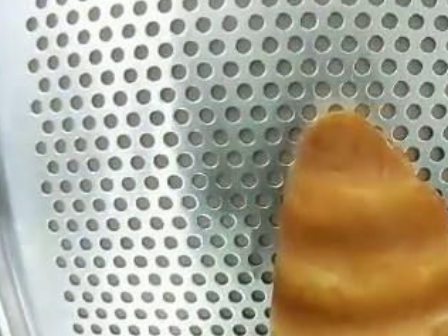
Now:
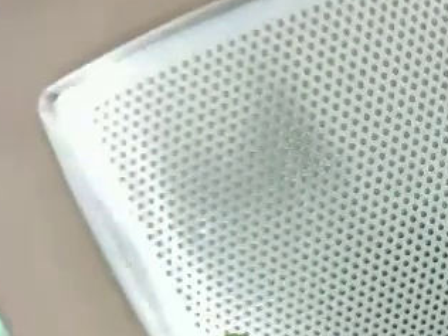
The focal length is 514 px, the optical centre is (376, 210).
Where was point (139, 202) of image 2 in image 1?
[64, 193]
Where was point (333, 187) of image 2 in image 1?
hidden
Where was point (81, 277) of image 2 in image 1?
out of view
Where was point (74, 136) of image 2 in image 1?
out of view
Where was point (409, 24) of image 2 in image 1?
out of view
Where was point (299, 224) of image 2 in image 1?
hidden
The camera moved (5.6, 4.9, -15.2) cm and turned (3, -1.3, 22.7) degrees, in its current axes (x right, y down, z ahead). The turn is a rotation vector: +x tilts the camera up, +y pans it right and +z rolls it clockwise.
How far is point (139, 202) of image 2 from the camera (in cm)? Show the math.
Same point in image 1: (64, 193)
Lens distortion: too large to triangulate
Depth by eye: about 31.0 cm
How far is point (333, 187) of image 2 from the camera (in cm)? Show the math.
Same point in image 1: hidden, so can't triangulate
Depth by eye: about 33.4 cm
